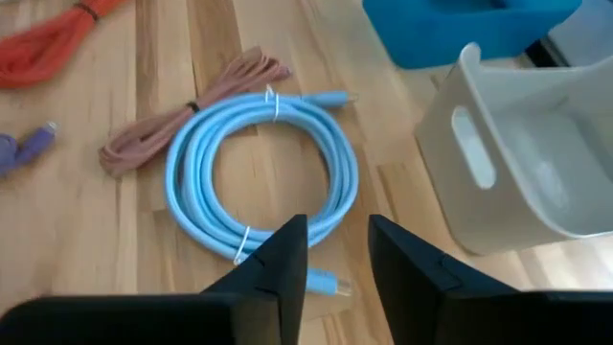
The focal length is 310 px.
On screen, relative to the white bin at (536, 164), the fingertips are lower.
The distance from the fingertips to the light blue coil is 129 mm.
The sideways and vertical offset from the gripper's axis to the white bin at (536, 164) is 189 mm to the right and 33 mm down.
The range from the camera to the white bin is 274 mm.
